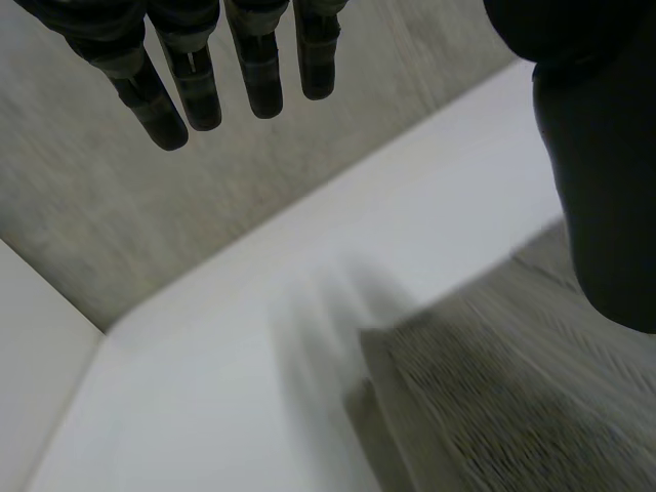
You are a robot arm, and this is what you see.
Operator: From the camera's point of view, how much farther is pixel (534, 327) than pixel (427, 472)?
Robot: 1.2 inches
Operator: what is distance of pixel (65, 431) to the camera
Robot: 14.7 inches
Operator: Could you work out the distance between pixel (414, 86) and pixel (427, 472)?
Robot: 20.2 inches
